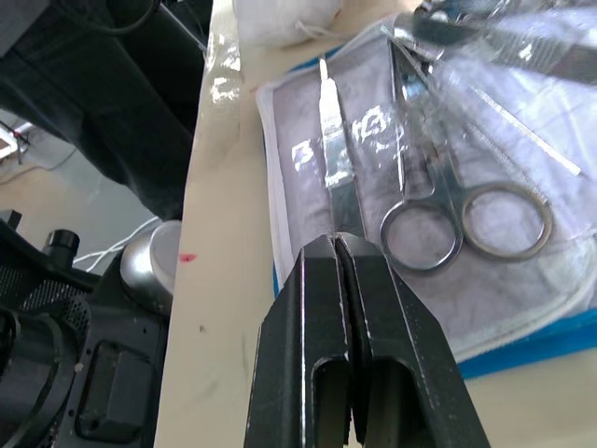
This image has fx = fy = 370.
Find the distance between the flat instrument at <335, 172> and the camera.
~13.3 centimetres

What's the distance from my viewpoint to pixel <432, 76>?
~13.9 centimetres

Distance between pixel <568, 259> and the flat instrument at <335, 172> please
~7.4 centimetres

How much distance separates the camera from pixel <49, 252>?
~44.1 centimetres

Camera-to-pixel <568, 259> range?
~9.0 centimetres

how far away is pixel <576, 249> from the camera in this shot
~9.0 centimetres

